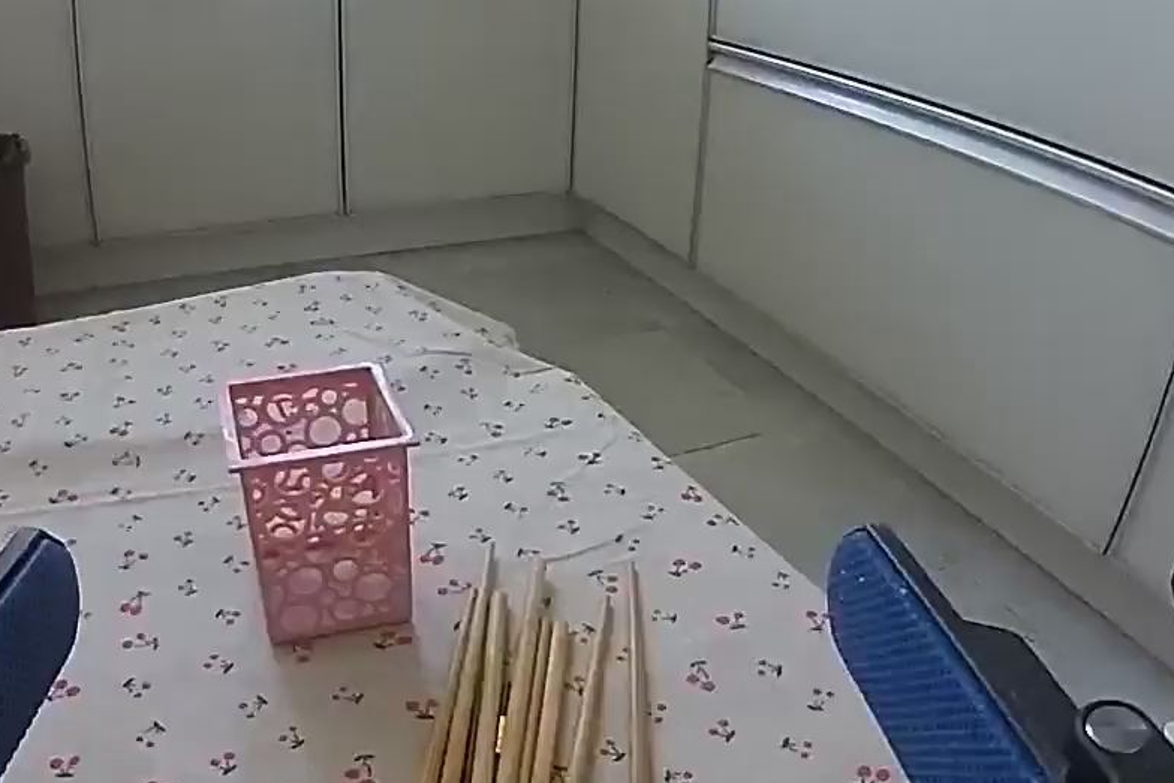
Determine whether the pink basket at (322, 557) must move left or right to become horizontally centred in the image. right
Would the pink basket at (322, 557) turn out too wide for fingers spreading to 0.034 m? yes
